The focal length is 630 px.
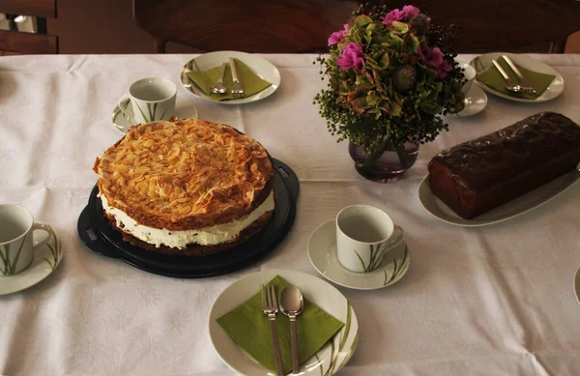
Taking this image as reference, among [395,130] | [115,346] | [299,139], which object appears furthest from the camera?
[299,139]

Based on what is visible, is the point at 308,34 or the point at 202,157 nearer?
the point at 202,157

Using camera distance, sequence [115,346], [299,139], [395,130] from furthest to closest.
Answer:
1. [299,139]
2. [395,130]
3. [115,346]

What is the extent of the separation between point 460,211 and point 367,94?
307mm

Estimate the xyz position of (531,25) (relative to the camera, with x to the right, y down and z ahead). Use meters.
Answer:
(0.76, -0.51, 1.99)

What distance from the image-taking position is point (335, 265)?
1.09 meters

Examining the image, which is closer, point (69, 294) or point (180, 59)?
point (69, 294)

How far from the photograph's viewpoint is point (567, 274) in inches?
44.5

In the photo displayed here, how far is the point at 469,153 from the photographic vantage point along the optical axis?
4.07ft

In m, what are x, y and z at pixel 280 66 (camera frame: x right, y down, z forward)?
(-0.02, -0.32, 1.66)

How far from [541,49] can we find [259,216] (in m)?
2.00

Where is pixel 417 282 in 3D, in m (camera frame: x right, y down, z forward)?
(0.22, 0.16, 1.09)

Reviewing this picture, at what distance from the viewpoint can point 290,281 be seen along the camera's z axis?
41.1 inches

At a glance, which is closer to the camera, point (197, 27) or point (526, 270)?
point (526, 270)

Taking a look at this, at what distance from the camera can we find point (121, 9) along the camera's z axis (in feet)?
9.80

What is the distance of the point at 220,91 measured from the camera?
4.94 feet

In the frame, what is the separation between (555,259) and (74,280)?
0.85m

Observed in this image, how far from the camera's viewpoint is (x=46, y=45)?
1.76m

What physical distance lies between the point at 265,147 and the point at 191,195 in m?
0.36

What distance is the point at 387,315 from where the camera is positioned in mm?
1022

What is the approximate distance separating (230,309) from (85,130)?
63 centimetres

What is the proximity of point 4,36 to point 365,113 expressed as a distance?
1147 millimetres

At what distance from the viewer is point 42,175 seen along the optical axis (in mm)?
1265
